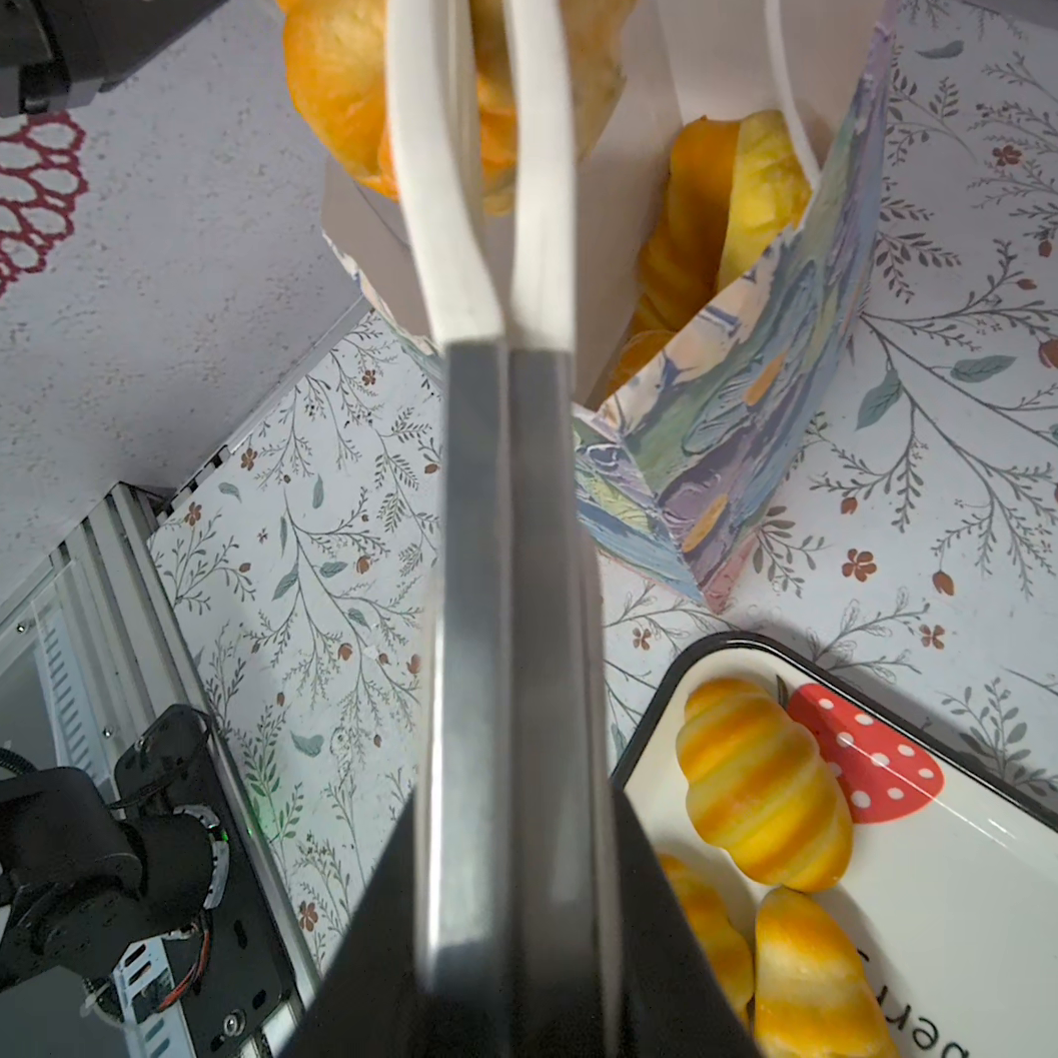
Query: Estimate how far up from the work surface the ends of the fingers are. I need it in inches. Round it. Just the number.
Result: 12
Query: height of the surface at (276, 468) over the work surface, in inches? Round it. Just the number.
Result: 0
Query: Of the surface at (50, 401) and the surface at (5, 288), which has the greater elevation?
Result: surface at (5, 288)
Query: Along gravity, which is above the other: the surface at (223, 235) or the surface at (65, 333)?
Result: surface at (65, 333)
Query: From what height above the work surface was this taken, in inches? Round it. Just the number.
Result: 16
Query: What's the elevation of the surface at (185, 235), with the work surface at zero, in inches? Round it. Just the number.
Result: 4
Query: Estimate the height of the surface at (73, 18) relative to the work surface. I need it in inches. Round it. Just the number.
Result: 13
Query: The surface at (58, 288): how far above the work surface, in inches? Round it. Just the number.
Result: 6
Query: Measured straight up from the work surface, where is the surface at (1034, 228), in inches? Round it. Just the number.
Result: 0
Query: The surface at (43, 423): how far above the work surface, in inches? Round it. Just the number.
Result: 3
